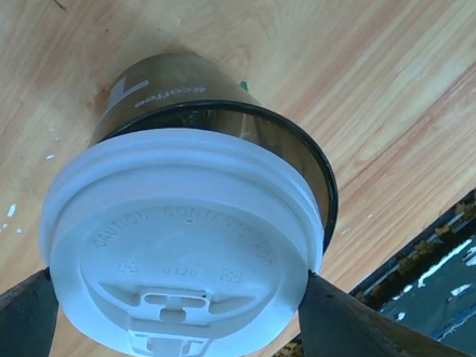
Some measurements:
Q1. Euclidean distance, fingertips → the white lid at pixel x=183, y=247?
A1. 2.3 centimeters

